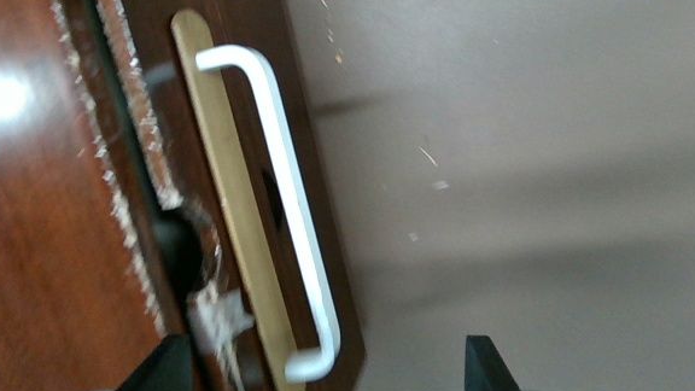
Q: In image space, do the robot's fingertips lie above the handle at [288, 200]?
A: No.
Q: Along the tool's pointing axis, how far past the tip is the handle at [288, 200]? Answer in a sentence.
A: The fingertips would come level with the handle at [288, 200] after a forward move of 5.6 cm.
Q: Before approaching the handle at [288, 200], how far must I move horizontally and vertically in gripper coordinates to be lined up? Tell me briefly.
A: Go 2.2 cm left and 4.3 cm up.
